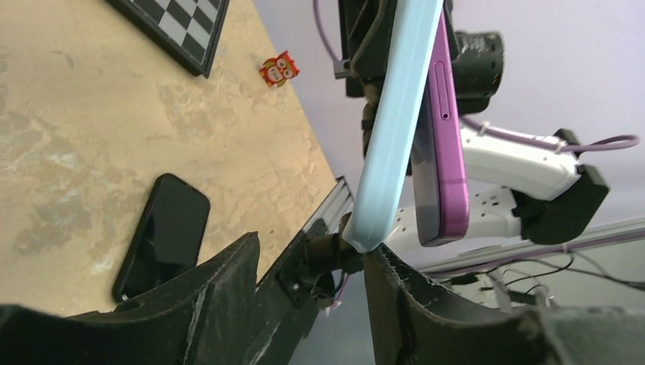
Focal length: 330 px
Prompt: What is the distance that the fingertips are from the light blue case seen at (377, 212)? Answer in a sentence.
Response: The light blue case seen at (377, 212) sits 5.4 centimeters from the gripper's fingertips.

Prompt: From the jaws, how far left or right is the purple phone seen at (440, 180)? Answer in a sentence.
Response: The side-to-side move that centers the gripper on the purple phone seen at (440, 180) is 4.0 centimeters right.

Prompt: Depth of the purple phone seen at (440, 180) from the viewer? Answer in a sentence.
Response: The image puts the purple phone seen at (440, 180) at a depth of 9.3 centimeters.

